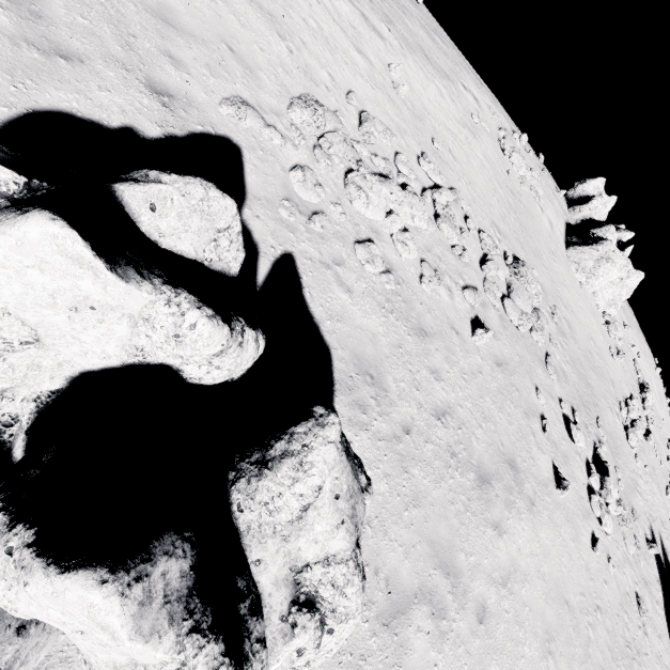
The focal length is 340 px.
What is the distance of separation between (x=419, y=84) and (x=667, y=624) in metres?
26.5

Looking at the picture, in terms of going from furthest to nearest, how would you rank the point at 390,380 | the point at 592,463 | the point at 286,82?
1. the point at 592,463
2. the point at 286,82
3. the point at 390,380

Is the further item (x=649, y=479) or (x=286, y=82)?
(x=649, y=479)

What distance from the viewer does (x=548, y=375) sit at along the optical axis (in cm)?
1423

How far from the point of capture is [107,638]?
6.78 ft

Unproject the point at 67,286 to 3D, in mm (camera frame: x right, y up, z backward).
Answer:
(-2044, 367, -2624)

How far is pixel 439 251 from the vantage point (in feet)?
37.9

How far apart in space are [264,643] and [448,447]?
6.40m

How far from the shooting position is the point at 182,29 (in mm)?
7578

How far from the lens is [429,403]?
8528mm

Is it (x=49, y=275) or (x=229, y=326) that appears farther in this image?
(x=229, y=326)

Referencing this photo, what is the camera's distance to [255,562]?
327cm

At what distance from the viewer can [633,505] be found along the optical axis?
656 inches

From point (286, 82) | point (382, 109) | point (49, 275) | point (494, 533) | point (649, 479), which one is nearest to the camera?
point (49, 275)

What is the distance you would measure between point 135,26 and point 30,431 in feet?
25.6

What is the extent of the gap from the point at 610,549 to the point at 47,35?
70.8ft

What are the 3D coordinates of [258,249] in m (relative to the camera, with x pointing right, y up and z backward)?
(-1.51, 1.68, -6.76)

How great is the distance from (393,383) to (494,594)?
17.5 feet

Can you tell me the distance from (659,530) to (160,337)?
27.5 metres

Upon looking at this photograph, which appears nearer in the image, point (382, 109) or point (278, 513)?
point (278, 513)

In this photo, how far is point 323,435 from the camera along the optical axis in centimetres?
346

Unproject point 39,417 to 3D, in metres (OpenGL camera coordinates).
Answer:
(-3.01, -0.84, -3.48)

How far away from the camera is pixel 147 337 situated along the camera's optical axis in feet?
10.4
